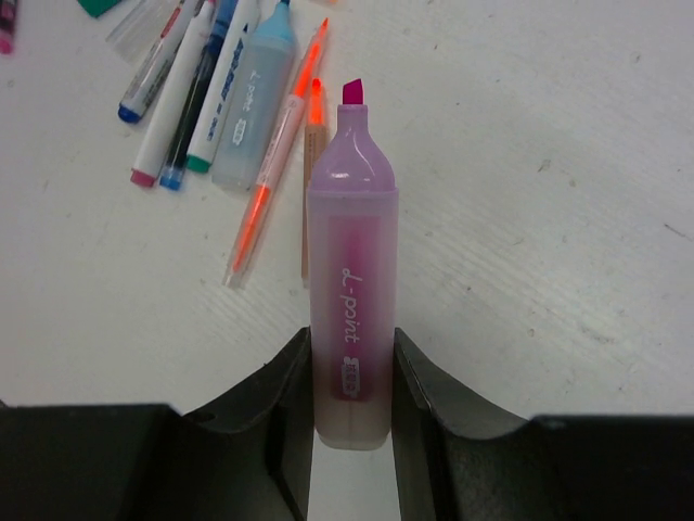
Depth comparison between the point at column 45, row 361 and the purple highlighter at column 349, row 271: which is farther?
the point at column 45, row 361

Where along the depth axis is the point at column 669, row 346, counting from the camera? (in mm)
around 187 millimetres

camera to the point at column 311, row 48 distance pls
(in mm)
around 216 millimetres

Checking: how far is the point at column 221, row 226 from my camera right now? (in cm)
around 22.3 centimetres

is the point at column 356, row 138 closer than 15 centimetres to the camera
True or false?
true

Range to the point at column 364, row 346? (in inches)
around 4.6 inches

